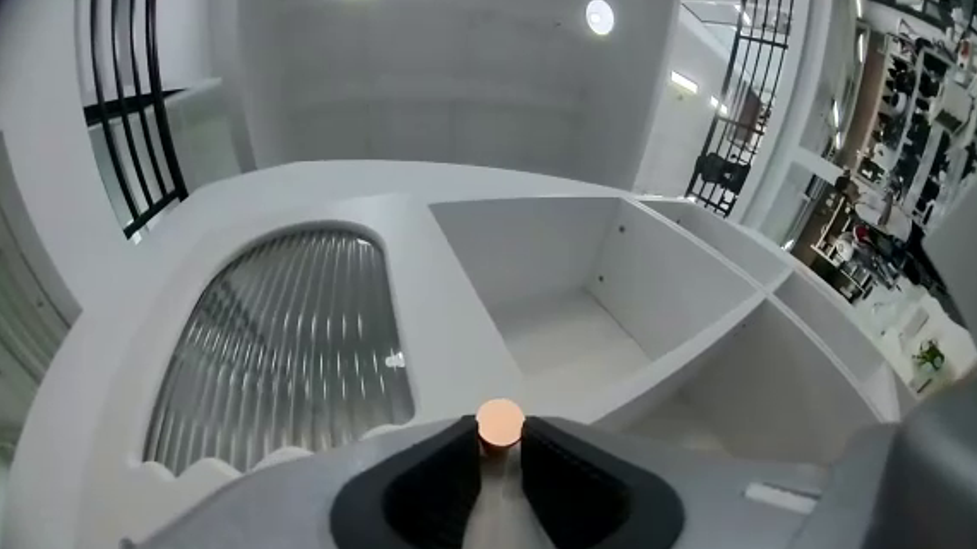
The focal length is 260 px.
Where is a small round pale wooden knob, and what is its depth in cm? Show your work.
Position in the image: (499, 419)
Endpoints: (499, 398), (499, 452)
Apparent size = 452 − 398 = 54 px
Actual size ≈ 2.4 cm
Depth = focal length × actual size ÷ apparent size = 260 × 2.4 ÷ 54 = 11.6 cm
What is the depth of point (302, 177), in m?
1.200
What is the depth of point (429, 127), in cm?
375.1
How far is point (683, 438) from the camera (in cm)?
35.1
